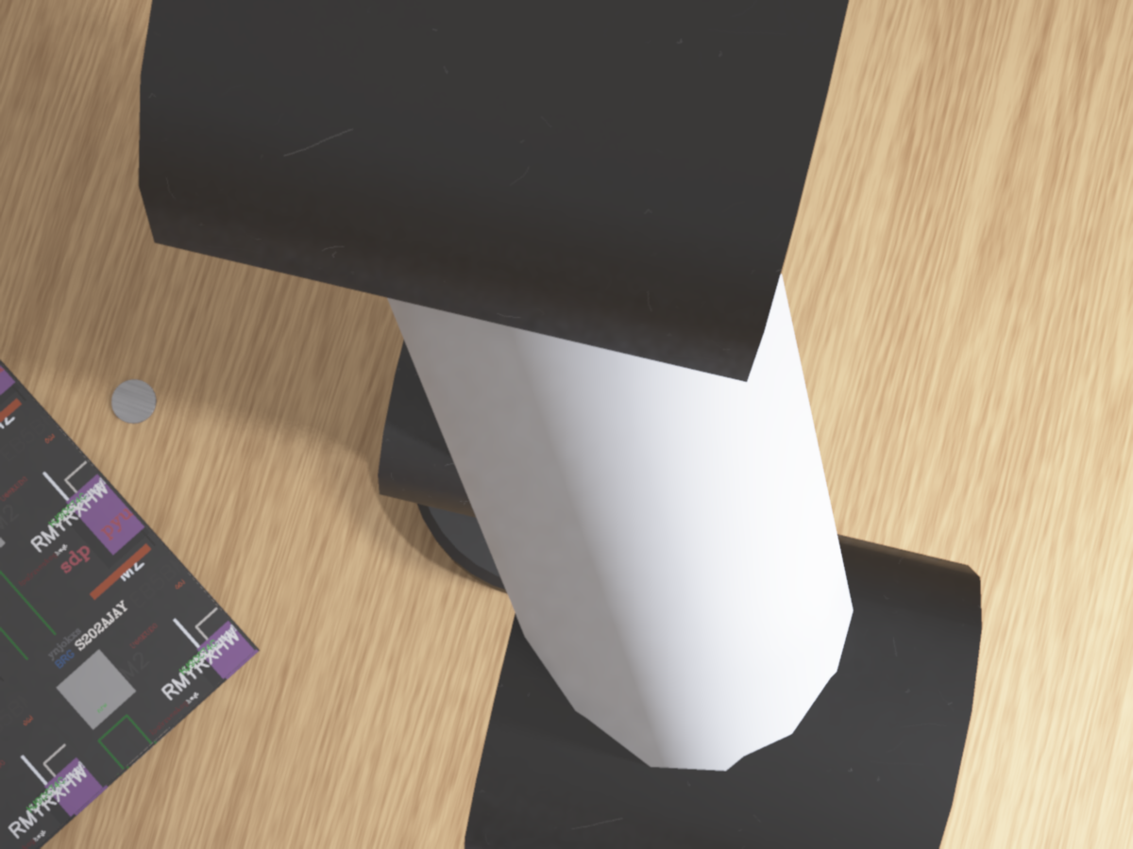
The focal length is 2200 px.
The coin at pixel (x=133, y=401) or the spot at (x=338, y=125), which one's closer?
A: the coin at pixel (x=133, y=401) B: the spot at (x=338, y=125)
B
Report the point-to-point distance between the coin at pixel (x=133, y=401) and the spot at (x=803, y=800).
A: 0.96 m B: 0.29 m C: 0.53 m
C
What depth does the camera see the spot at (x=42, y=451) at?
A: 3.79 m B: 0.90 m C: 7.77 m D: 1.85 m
B
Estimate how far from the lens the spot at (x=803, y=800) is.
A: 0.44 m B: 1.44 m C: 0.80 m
A
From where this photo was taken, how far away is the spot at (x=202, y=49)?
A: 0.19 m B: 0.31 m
B
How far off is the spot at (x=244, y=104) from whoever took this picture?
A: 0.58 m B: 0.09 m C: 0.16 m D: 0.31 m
D
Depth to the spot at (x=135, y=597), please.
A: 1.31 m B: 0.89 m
B
